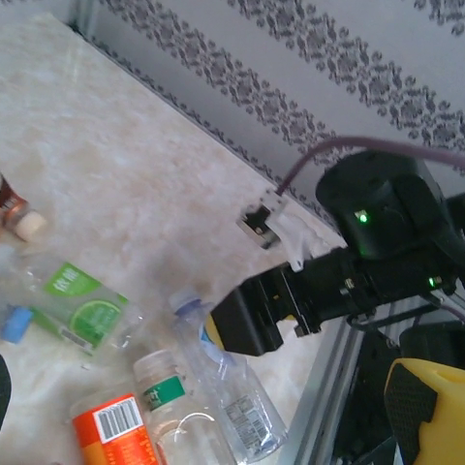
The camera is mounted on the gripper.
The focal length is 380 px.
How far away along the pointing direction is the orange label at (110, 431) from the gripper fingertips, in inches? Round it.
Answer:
5
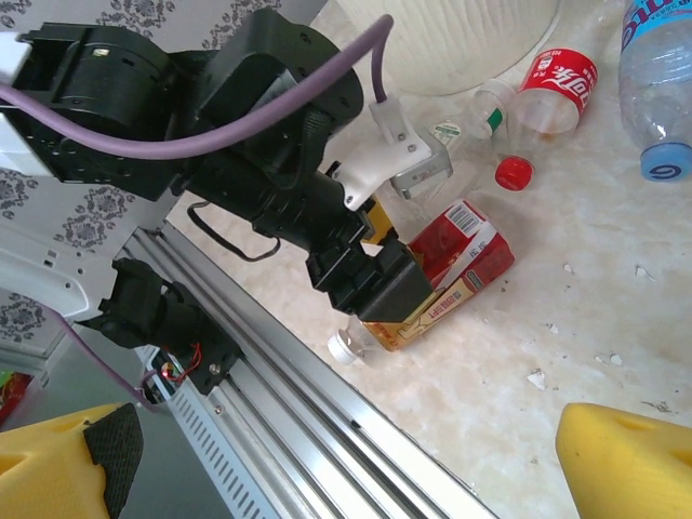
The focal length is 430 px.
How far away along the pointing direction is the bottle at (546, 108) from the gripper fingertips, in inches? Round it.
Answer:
13
